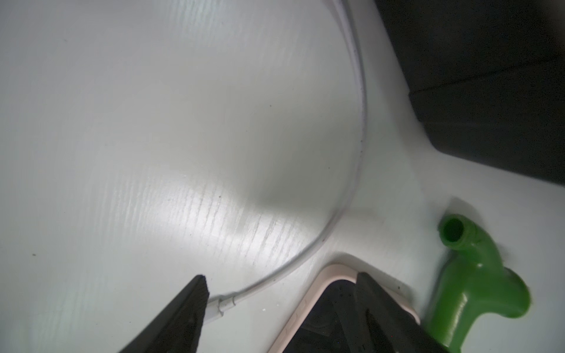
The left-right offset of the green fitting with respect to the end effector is 12 cm to the right.
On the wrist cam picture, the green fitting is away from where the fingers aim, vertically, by 2 cm down.
